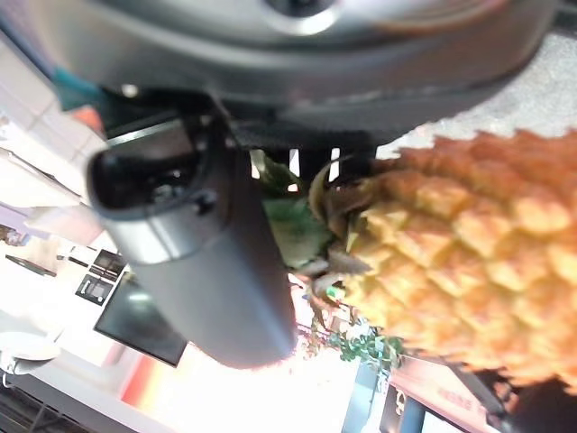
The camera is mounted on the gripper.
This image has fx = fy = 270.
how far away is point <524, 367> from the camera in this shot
0.101 meters.
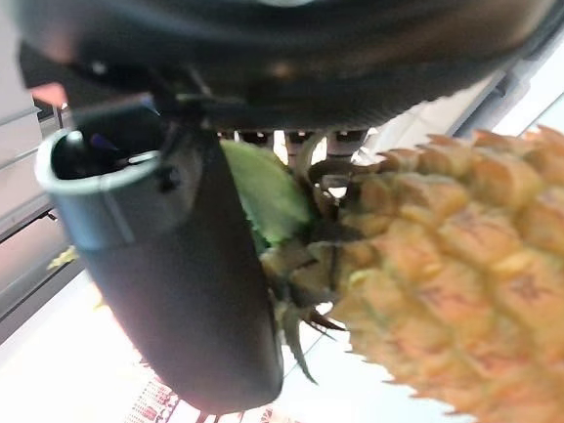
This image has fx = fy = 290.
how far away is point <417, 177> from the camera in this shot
0.081 meters.
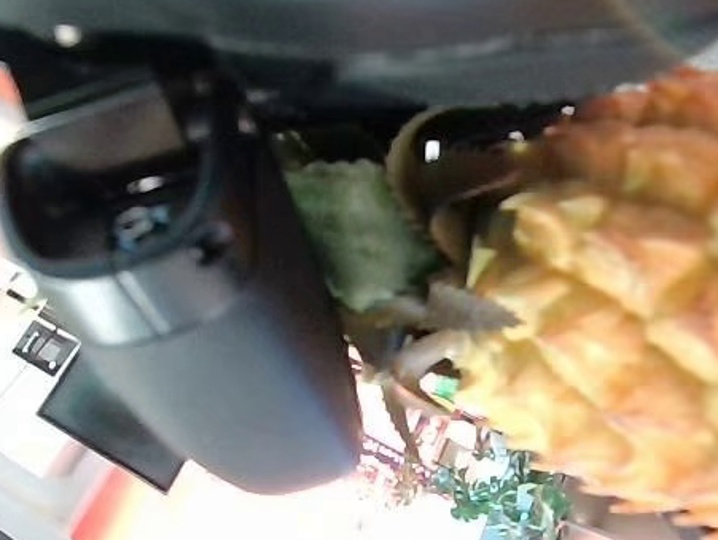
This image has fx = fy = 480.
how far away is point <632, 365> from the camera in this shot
0.086 meters.
